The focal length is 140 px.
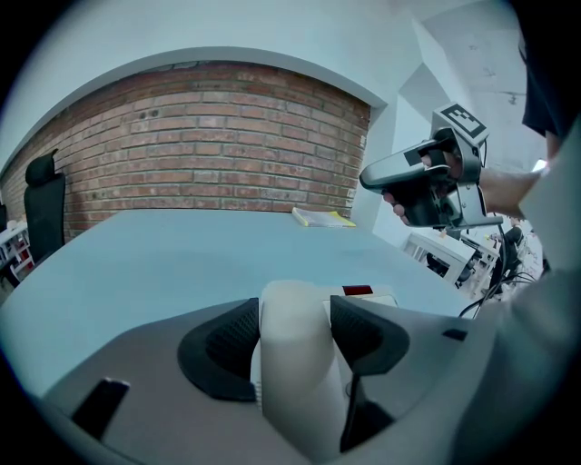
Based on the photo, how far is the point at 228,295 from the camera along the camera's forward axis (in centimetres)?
20.2

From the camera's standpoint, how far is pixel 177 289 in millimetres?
184

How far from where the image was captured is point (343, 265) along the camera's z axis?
325 millimetres

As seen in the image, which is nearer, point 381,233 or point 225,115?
point 225,115

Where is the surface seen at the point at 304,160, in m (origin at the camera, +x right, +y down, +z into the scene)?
(0.058, -0.340, 0.613)

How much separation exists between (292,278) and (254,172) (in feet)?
1.646

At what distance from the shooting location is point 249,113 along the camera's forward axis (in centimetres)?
46.4

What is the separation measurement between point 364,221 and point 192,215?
32.71 inches

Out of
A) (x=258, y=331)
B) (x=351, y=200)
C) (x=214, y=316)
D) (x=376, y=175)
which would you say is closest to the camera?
(x=214, y=316)

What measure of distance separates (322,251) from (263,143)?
51.4 cm

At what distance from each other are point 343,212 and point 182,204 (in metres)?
0.859

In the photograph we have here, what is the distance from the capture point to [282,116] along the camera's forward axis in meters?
0.505

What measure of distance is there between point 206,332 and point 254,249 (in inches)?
11.98

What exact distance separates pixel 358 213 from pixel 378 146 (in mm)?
387

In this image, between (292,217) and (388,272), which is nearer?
(388,272)

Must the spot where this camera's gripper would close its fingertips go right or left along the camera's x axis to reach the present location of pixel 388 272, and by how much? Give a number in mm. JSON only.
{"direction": "right", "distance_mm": 246}

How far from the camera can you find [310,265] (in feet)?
1.021

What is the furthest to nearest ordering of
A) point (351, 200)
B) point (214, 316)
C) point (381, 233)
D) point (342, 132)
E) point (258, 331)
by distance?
point (351, 200) → point (381, 233) → point (342, 132) → point (258, 331) → point (214, 316)

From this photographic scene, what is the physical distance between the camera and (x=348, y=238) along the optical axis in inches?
19.16

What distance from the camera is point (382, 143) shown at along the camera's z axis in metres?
0.554

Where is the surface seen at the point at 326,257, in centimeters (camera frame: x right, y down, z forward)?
(8.9, 6.9, 35.1)

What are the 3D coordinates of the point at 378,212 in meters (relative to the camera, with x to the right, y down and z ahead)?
(0.428, -0.095, 0.619)

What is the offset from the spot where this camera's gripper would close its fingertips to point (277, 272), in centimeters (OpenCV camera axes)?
(-3.9, 3.3, 16.3)

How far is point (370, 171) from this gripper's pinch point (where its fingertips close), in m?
0.162

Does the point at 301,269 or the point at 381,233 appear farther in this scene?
the point at 381,233

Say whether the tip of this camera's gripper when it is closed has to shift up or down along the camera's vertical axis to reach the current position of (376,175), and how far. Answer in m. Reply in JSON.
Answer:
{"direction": "up", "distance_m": 0.121}

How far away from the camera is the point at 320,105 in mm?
518
